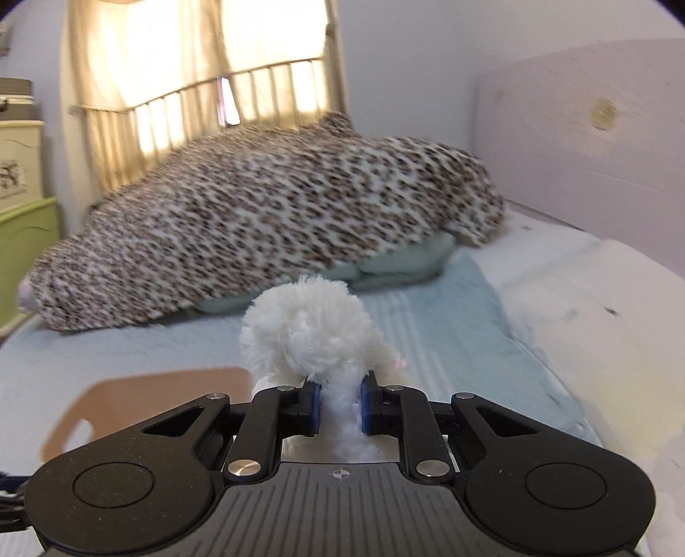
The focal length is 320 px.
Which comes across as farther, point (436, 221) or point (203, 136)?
point (203, 136)

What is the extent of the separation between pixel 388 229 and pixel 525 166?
2.086 ft

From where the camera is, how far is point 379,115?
1.142 metres

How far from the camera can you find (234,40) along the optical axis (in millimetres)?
1343

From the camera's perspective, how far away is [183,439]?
63 mm

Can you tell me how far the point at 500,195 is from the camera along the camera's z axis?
0.687 metres

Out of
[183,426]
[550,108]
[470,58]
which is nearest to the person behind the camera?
[183,426]

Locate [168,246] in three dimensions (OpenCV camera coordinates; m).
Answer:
(-0.410, -0.128, 0.669)

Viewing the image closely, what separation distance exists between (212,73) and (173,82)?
10.71 inches

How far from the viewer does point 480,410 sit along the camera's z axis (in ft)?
0.271

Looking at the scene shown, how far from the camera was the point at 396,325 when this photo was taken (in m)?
0.626

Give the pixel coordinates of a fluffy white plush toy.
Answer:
(308, 330)

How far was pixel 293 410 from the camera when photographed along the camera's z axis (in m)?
0.093

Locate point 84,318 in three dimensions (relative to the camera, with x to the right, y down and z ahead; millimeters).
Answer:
(-775, 56, 729)

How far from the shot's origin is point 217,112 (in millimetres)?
1612

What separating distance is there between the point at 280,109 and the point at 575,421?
6.510ft

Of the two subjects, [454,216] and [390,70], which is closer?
[454,216]

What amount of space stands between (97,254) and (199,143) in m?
0.955
